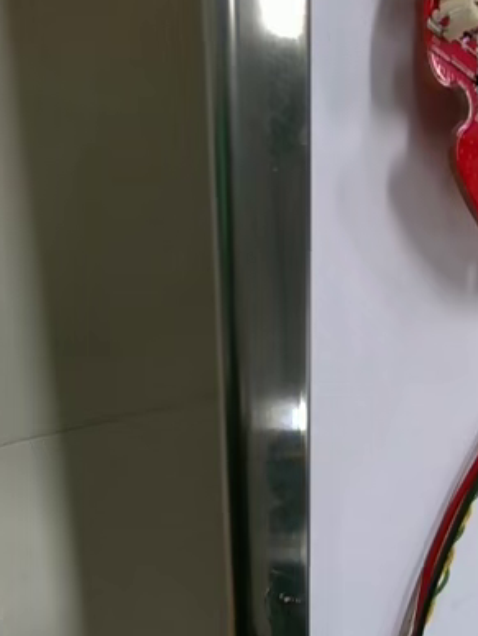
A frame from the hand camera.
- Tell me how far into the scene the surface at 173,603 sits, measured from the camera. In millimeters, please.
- I'd estimate 138 mm.
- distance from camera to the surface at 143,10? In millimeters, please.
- 108 mm or so.
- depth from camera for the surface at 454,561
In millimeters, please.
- Around 196 mm.
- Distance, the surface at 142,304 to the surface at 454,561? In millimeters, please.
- Just about 139 mm.
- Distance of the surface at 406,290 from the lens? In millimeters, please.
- It's 159 mm away.
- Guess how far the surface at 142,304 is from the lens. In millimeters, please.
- I'd estimate 119 mm.
